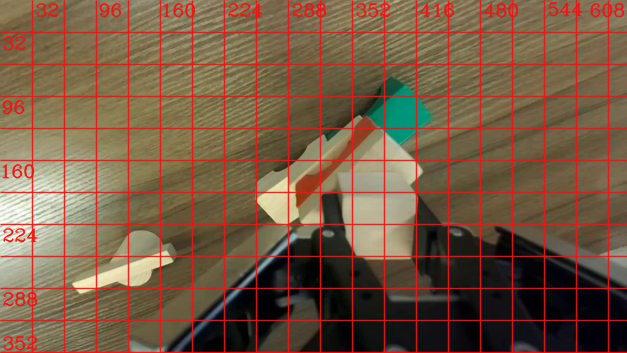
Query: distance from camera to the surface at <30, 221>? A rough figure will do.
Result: About 269 millimetres
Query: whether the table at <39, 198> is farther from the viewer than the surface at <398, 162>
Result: Yes
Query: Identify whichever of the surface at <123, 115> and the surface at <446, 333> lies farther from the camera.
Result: The surface at <123, 115>
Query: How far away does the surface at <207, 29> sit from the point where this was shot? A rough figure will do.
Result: About 223 millimetres
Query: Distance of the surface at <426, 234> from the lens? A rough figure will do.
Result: About 136 millimetres
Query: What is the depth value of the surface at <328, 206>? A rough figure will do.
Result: About 151 millimetres
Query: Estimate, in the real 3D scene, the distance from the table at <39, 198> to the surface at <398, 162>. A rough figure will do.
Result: About 257 millimetres
